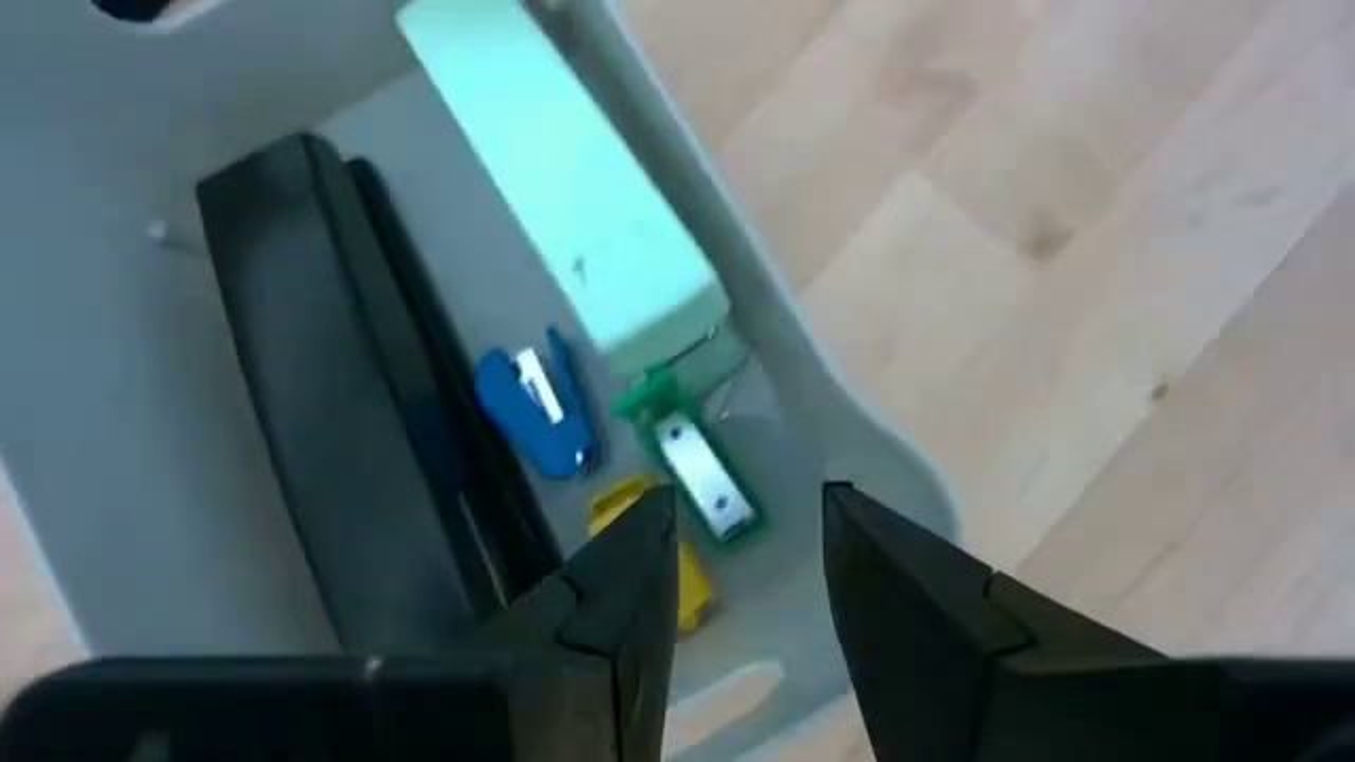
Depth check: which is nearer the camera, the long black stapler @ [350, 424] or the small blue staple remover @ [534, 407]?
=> long black stapler
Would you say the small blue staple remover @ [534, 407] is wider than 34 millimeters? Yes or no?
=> No
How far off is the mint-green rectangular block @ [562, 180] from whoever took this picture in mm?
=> 135
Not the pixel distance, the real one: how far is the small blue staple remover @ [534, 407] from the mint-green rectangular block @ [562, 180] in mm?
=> 63
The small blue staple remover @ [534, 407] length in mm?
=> 35
